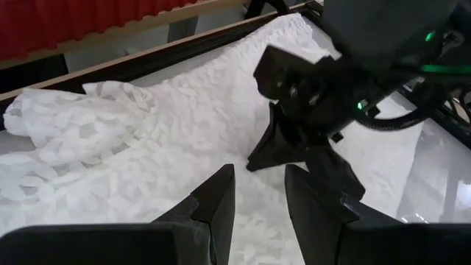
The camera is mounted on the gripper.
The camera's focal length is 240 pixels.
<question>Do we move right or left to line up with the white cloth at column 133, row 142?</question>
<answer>Left</answer>
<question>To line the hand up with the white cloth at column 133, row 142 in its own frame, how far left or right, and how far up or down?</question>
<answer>Left: 122 mm and down: 39 mm</answer>
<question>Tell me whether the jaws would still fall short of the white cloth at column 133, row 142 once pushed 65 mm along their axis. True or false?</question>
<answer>True</answer>
